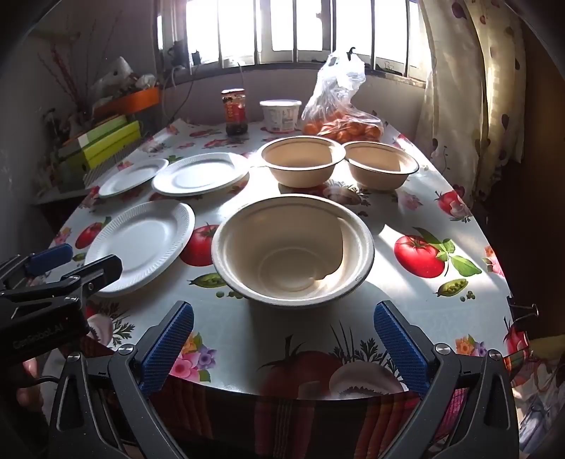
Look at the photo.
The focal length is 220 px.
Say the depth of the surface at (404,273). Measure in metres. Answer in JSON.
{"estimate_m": 0.199}
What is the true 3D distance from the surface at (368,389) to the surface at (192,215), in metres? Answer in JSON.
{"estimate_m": 0.264}
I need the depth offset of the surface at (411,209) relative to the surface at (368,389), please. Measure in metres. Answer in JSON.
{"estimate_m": 0.164}
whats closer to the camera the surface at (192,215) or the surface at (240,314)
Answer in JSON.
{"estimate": "surface at (240,314)"}
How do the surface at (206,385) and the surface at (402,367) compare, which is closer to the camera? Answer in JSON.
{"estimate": "surface at (402,367)"}
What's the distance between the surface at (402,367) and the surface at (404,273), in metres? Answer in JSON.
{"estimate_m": 0.151}
